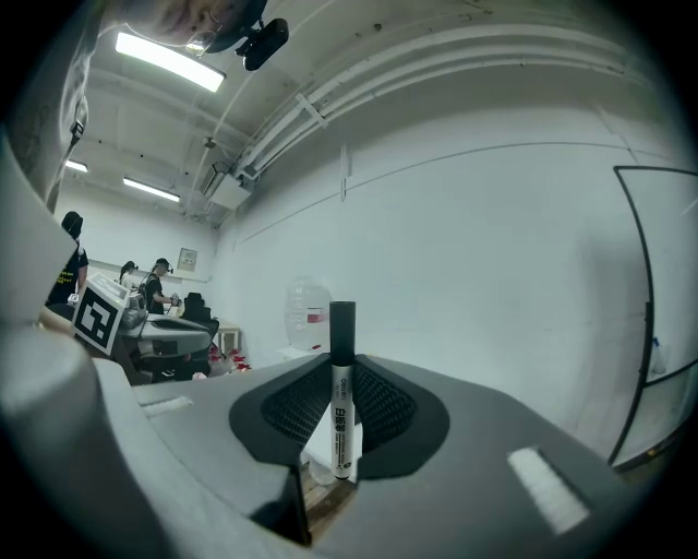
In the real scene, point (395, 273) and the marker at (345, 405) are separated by 0.875 metres, point to point.
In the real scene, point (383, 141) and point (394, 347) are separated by 1.514 metres, point to point.
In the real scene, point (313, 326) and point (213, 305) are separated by 3.535 metres, point to point.
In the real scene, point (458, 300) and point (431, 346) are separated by 0.268 metres, point to point.
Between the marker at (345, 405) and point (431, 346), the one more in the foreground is the marker at (345, 405).
